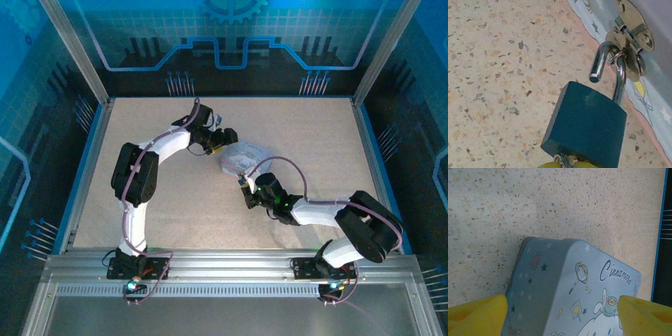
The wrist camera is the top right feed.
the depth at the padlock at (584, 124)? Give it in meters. Its depth is about 0.097 meters.
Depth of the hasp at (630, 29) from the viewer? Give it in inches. Roughly 4.2 inches from the viewpoint.
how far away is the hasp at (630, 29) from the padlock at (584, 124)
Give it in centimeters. Just about 3.6 centimeters.
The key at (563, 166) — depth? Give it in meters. 0.090 meters from the camera.
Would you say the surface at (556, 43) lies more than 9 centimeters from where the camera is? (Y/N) Y
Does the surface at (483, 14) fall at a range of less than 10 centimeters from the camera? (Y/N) N
